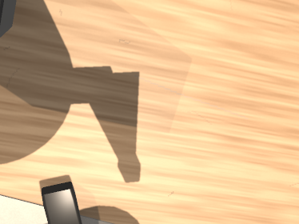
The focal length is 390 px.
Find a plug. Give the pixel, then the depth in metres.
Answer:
(62, 214), 0.193 metres

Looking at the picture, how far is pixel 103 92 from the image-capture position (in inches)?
7.49

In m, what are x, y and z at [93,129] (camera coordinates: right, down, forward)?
(-0.028, 0.009, 0.194)

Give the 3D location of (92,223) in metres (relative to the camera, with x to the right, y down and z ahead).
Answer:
(-0.031, 0.060, 0.208)

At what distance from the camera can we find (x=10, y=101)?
0.592ft

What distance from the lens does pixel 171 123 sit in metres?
0.203

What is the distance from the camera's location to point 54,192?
0.188m

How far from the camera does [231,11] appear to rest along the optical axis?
0.194 metres

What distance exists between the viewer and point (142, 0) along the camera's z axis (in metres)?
0.183

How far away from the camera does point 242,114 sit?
212 mm

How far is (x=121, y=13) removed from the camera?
7.16 inches
